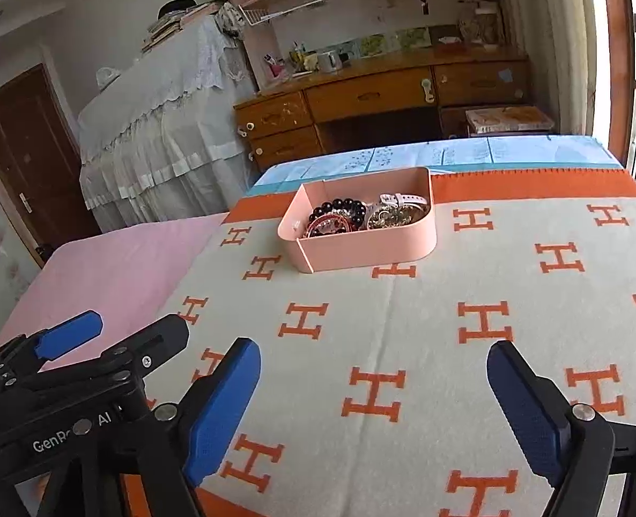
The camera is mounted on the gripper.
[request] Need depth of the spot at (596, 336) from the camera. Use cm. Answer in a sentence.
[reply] Along the camera's viewing axis, the spot at (596, 336) is 19 cm out.
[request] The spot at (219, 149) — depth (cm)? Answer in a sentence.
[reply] The picture puts the spot at (219, 149) at a depth of 141 cm.
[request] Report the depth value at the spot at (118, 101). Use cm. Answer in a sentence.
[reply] The estimated depth of the spot at (118, 101) from the camera is 159 cm.
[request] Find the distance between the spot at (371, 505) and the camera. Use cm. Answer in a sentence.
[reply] In camera coordinates, the spot at (371, 505) has a depth of 17 cm.
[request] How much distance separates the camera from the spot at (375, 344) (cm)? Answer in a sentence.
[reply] Looking through the camera, the spot at (375, 344) is about 28 cm away.
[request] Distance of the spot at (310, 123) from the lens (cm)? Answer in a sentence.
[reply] From where the picture was taken, the spot at (310, 123) is about 126 cm away.
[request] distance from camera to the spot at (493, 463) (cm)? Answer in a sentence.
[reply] Relative to the camera, the spot at (493, 463) sits at a depth of 16 cm.
